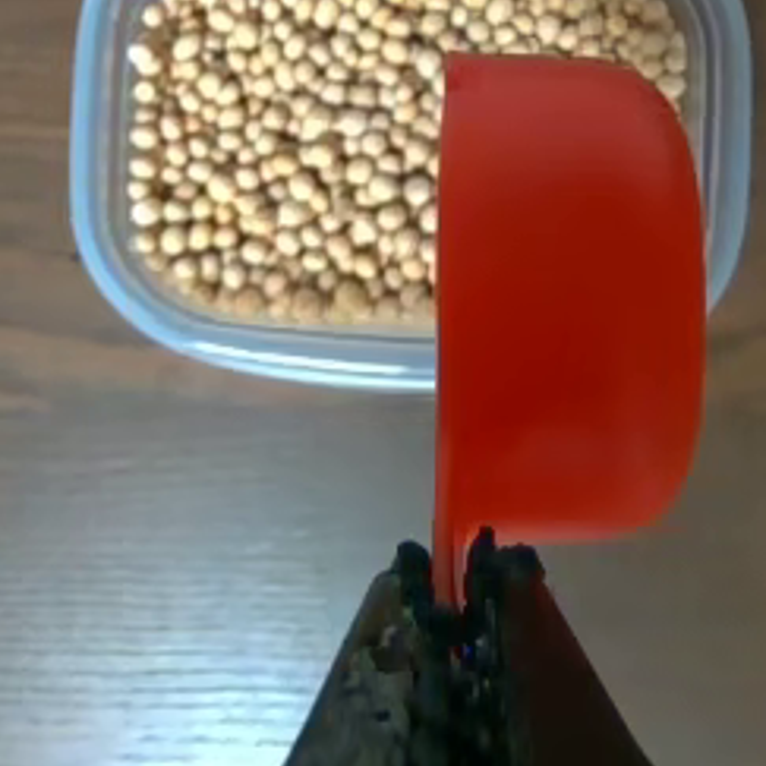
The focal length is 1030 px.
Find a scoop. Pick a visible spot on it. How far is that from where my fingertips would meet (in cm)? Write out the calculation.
Where the fingertips would meet: pixel (423, 651), depth ≈ 9.5 cm
Scoop: pixel (572, 294), depth ≈ 9.4 cm
Forward = object depth - fingertip depth = 9.4 - 9.5 = -0.1 cm
Right of the fingertips ≈ 1.4 cm
Down from the fingertips ≈ -3.3 cm
Distance = √(forward² + right² + down²) = √((-0.1)² + 1.4² + (-3.3)²) = 3.6 cm
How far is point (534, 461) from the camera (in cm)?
9.5
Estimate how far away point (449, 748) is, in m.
0.07
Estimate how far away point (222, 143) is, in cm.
25.9
